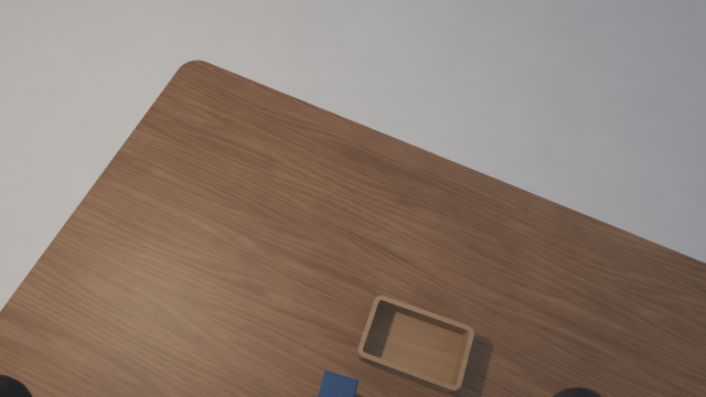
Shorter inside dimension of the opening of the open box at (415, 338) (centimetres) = 3.7
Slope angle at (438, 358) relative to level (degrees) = 0
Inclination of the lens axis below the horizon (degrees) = 66
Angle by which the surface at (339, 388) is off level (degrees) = 0
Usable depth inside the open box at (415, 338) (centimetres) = 2.0
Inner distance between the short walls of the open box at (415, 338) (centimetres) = 6.5
